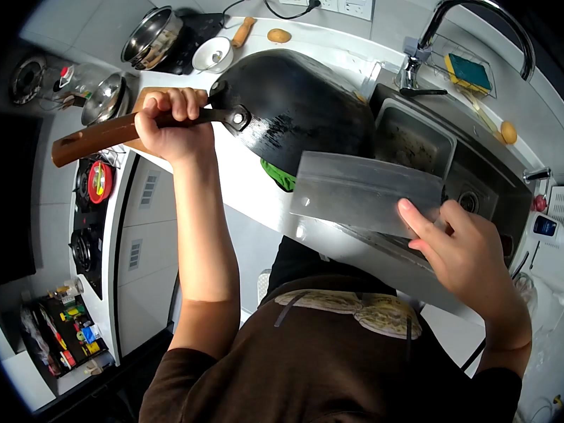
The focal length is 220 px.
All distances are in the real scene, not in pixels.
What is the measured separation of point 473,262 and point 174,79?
888 mm

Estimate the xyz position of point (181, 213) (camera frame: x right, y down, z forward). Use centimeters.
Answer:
(-12.5, 0.2, 24.9)

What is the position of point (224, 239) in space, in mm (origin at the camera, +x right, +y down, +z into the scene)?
(-76, 37, 279)

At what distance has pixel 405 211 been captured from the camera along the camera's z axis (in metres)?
0.20

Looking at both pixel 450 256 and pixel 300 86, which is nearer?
pixel 450 256

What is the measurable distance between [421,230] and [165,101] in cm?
30.2

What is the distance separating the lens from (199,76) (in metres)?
0.57

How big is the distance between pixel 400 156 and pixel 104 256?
1.29 meters

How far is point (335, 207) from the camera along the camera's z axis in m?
0.23

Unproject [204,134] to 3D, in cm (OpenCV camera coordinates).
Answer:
(-9.3, -9.2, 23.5)

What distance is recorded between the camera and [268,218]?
551mm

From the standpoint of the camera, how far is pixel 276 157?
0.25 meters

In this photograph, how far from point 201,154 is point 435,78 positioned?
0.65m

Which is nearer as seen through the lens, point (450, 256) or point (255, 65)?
point (450, 256)

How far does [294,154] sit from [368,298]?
191mm

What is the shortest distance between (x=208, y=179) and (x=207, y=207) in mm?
34

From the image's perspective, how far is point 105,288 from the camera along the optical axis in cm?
81.7

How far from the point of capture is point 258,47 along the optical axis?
505mm

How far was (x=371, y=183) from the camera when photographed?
0.728ft

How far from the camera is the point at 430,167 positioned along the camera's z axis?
1.834ft
